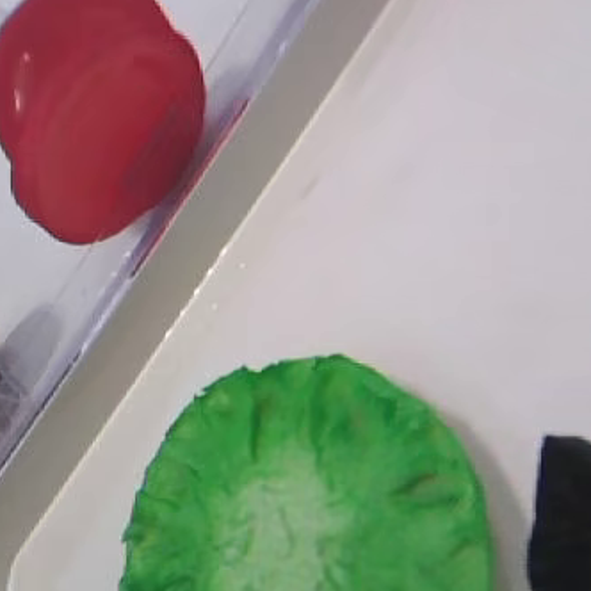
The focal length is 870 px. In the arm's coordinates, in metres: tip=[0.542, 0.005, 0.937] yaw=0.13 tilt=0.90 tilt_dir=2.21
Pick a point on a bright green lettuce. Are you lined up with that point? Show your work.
Bright green lettuce: pixel (308, 581)
Where the gripper would land if lowered straight down: (499, 567)
Gap right in the image ≈ -0.053 m
Gap up in the image ≈ -0.001 m
Image right, in the arm's axes = (cos(yaw), sin(yaw)) = (cos(0.13), sin(0.13)) = (0.992, 0.130)
Image up, in the arm's axes = (-sin(yaw), cos(yaw)) = (-0.130, 0.992)
Move = gap right · image right + gap up · image up = -0.053 · (0.992, 0.130) + (-0.001) · (-0.130, 0.992) = (-0.052, -0.008) m
Goal = tip + move = (0.542, 0.005) + (-0.052, -0.008) = (0.490, -0.003) m
Distance to move = √((-0.052)² + (-0.008)²) = 0.053 m
Lined up (within 0.02 m)? 0.053 ≥ 0.02, so no
